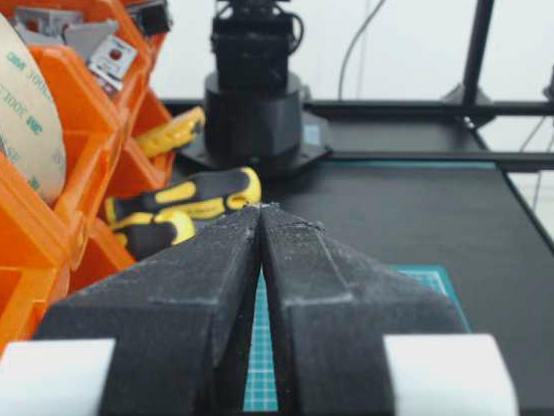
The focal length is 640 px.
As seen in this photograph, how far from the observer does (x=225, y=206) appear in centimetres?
39.6

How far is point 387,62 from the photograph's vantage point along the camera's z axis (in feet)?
6.334

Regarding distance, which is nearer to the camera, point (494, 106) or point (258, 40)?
point (258, 40)

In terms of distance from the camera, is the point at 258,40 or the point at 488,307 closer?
the point at 488,307

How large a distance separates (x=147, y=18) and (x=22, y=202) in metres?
0.235

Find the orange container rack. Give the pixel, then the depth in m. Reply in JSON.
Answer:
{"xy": [22, 225], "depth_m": 0.204}

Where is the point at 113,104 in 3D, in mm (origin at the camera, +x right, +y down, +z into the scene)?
(-81, -51, 313)

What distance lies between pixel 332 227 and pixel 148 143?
259 millimetres

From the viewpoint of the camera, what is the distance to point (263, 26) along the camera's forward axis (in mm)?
699

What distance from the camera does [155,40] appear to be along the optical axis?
0.434 m

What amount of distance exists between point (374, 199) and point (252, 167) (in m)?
0.145

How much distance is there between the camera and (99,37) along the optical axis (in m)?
0.346

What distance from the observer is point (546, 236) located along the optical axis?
679mm

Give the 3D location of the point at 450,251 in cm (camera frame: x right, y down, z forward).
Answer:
(17.6, 4.4, 65.0)

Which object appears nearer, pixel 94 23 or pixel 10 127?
pixel 10 127

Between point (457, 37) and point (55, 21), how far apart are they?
1.752 meters

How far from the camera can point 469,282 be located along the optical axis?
60.7 centimetres

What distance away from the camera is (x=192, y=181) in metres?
0.398
